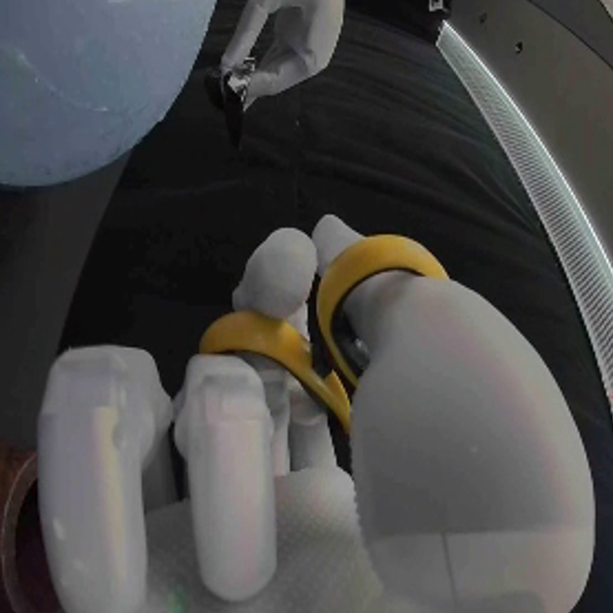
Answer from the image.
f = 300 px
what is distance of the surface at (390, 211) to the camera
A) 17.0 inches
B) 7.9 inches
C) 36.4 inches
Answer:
C) 36.4 inches
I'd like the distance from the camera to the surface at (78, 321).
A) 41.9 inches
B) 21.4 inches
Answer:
B) 21.4 inches
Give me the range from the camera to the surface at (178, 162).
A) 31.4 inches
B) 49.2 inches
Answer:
A) 31.4 inches
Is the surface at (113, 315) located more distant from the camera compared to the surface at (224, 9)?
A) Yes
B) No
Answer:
B) No
